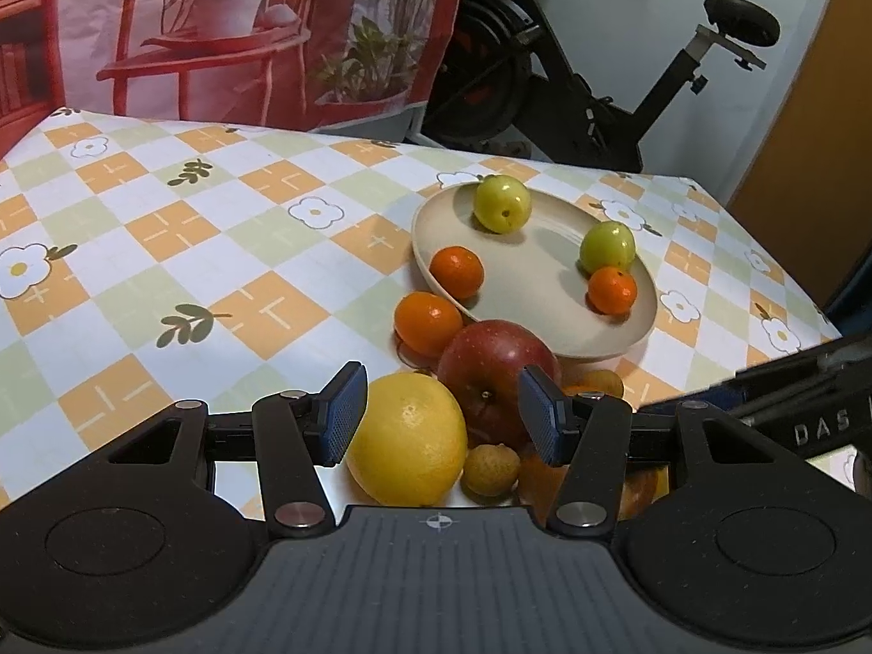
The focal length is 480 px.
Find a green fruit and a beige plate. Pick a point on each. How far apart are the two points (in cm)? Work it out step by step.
Green fruit: at (501, 208), depth: about 37.5 cm
Beige plate: at (533, 286), depth: about 35.7 cm
Gap across the image: about 6.4 cm
Depth gap = 37.5 - 35.7 = 1.8 cm
Straight-line distance = sqrt(gap across the image^2 + depth gap^2) = sqrt(6.4^2 + 1.8^2) = 6.6 cm
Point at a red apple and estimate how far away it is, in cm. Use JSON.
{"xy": [483, 360], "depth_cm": 22.5}
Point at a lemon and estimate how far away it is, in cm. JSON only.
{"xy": [409, 447], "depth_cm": 18.4}
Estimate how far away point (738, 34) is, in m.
0.903
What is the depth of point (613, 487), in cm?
6.5
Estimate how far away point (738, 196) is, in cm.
83.4
